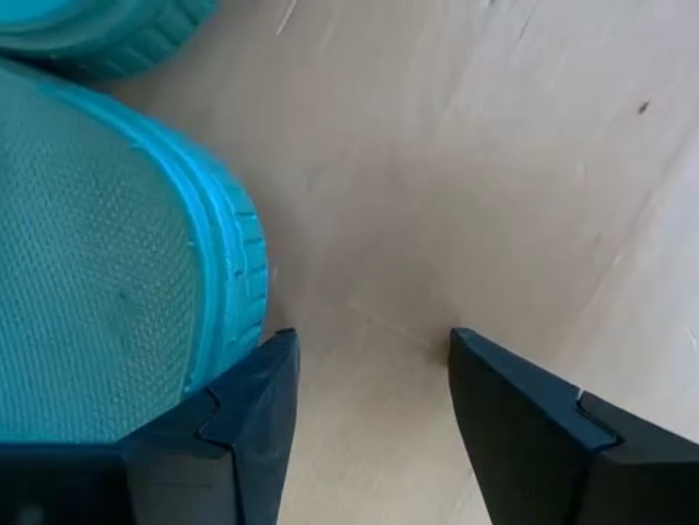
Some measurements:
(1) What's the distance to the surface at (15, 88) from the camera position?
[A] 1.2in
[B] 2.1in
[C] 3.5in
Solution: C
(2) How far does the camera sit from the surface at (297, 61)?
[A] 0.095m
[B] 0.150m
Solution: A
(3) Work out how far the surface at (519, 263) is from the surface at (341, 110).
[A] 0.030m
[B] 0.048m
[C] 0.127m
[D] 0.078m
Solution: B
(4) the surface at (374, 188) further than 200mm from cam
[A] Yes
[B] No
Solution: B
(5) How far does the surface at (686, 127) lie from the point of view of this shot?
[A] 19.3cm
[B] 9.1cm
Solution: B
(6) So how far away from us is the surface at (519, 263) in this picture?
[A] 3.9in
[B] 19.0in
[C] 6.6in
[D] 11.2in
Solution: A
